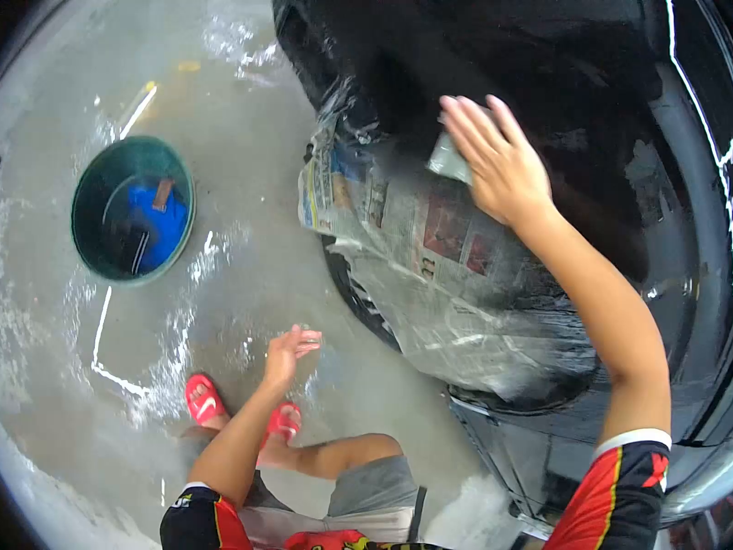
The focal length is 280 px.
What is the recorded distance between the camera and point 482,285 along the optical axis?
0.479 m

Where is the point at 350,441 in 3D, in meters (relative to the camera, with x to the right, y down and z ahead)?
(-0.044, 0.403, 0.598)

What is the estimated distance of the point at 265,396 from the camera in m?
0.364

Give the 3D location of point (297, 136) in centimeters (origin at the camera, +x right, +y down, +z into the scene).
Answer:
(-24.8, -48.1, 88.1)

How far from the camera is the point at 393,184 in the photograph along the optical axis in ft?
1.635

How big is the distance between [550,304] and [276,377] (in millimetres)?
451

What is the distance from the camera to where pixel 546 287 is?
0.388 meters

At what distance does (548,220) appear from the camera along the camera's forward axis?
0.848ft

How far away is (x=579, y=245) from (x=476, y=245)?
0.227m

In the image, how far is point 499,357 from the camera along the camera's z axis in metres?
0.560

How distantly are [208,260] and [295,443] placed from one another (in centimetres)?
66.1

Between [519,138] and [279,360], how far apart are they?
448mm

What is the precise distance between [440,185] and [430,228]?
0.091 meters

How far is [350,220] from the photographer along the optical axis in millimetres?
640

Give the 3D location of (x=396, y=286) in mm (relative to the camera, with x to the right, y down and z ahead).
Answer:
(72, 28, 682)

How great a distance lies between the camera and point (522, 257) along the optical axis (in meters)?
0.410

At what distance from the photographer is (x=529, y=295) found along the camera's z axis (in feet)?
1.364

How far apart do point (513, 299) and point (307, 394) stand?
0.723 meters
